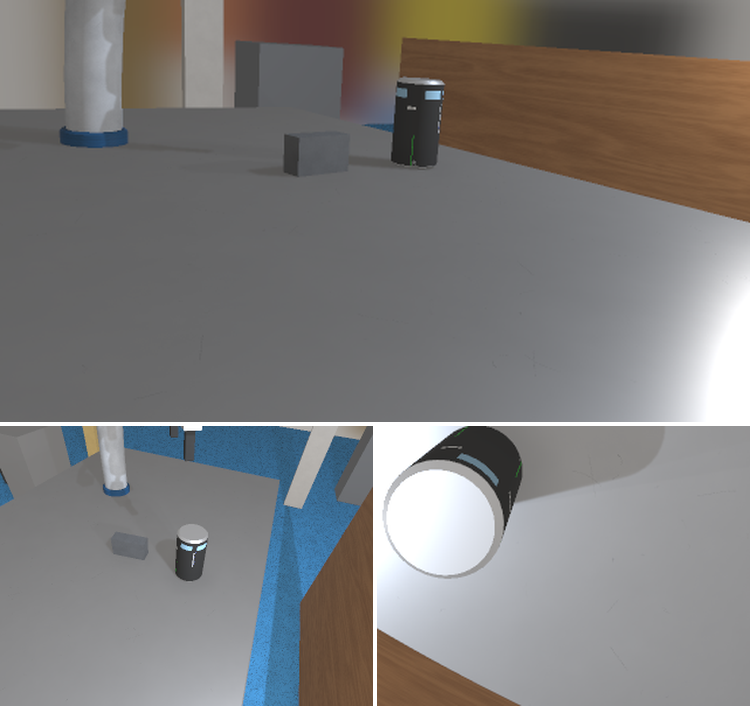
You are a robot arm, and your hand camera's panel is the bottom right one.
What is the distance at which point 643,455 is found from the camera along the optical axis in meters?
0.359

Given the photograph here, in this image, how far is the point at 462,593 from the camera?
40.8 cm

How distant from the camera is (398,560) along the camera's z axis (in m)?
0.397

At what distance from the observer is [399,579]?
15.91 inches
